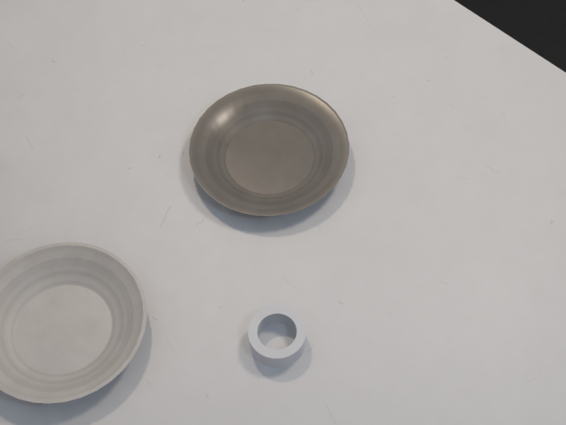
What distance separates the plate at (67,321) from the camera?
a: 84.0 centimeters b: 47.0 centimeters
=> a
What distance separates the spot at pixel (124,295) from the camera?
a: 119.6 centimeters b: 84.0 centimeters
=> b
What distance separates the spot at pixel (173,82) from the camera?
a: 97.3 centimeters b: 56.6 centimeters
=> a
